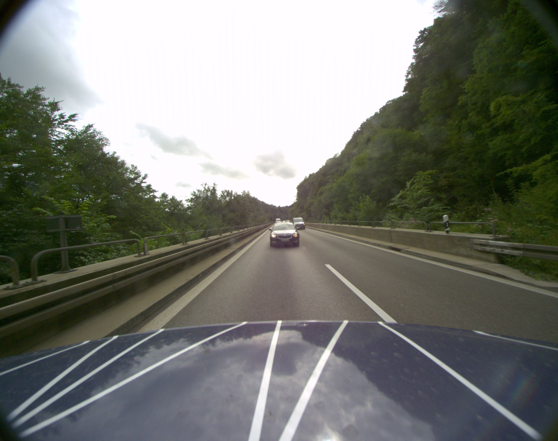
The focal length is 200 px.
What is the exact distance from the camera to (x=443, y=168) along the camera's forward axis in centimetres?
2119

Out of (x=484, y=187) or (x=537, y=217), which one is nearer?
(x=537, y=217)

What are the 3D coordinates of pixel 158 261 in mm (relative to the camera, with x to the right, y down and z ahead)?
(-2982, 961, 4816)

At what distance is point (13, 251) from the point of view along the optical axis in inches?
247

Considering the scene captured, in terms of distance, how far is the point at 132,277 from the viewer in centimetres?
369

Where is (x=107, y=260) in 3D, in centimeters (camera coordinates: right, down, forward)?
(-746, 162, 846)

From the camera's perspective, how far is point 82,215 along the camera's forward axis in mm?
8769

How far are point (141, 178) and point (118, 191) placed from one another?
8.85 feet

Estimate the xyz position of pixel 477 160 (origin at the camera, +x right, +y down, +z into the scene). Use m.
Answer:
(15.52, -4.90, 15.42)

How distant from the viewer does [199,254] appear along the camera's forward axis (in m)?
6.93

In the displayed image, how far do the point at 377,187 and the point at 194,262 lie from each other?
1008 inches

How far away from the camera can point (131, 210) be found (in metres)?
13.9

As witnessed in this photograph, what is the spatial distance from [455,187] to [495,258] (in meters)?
20.3

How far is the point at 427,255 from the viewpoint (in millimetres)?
7502

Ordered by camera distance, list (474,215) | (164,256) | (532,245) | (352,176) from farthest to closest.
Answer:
1. (352,176)
2. (474,215)
3. (532,245)
4. (164,256)

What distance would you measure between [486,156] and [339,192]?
87.4 ft

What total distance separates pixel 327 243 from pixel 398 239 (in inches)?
178

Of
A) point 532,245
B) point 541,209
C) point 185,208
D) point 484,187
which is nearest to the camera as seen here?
point 532,245

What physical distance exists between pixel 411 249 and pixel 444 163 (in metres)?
17.7

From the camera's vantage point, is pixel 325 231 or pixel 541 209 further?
pixel 325 231

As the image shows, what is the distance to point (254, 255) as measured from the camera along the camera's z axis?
9661mm

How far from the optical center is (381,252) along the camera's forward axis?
9.19m
